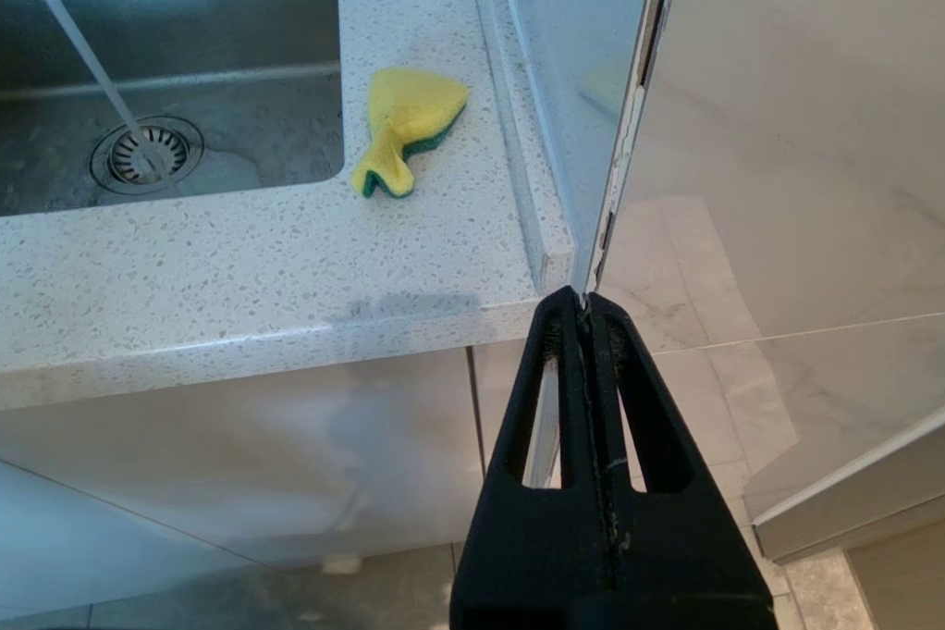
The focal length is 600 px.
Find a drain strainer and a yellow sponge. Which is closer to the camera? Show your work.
Drain strainer: at (121, 158), depth ~ 64.1 cm
Yellow sponge: at (417, 100), depth ~ 35.7 cm
Depths: 35.7 < 64.1
Answer: yellow sponge
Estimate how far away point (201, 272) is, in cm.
32.0
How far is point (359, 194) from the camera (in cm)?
34.8
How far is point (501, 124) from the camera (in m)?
0.375
